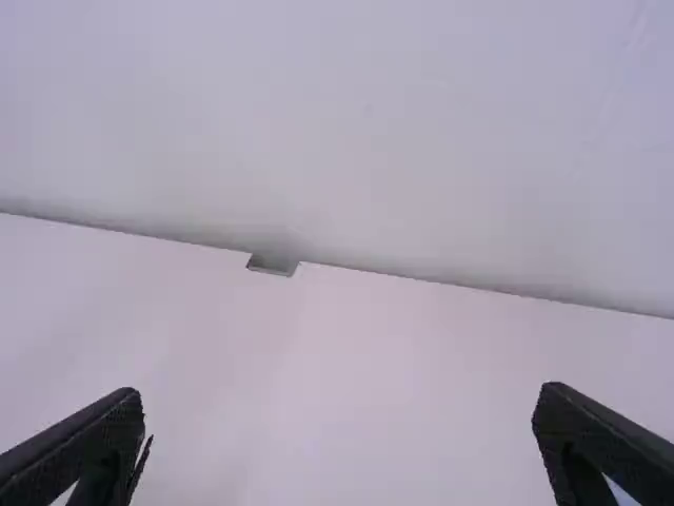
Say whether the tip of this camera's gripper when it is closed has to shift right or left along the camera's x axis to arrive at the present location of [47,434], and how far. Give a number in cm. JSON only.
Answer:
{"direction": "left", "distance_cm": 5.0}

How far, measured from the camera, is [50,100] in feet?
1.643

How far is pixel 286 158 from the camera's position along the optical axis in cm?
47.3

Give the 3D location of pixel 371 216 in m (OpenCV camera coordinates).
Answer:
(0.040, -0.050, 0.499)

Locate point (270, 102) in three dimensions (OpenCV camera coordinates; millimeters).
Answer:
(-71, -162, 431)

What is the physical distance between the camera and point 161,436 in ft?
1.225

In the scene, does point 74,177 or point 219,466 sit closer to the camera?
point 219,466

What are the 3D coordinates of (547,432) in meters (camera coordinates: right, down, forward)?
(0.046, 0.039, 0.090)

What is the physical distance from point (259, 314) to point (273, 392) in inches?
4.06

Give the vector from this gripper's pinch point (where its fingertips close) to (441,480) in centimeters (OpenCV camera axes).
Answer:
(8.6, 15.1, 24.8)

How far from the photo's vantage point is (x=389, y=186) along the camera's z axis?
464 mm

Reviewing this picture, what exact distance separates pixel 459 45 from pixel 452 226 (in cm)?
19.4

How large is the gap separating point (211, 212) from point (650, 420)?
1.765ft

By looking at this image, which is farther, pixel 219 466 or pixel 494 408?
pixel 494 408

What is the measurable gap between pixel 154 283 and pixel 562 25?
50.2cm

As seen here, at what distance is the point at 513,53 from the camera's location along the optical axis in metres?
0.344

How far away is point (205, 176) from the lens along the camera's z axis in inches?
20.52

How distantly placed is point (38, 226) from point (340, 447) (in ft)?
1.821

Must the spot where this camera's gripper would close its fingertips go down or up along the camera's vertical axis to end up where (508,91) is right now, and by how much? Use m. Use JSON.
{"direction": "up", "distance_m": 0.183}

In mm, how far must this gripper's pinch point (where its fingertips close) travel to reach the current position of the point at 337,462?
296

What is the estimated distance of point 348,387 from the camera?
16.06 inches

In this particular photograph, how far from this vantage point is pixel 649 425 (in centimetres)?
37.3

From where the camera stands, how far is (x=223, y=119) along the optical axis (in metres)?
0.459

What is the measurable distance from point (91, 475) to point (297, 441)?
12.29 inches

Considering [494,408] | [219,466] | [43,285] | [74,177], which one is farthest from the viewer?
[74,177]

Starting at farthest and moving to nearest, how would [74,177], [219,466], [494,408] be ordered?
[74,177], [494,408], [219,466]

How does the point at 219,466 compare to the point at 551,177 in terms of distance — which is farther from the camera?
the point at 551,177
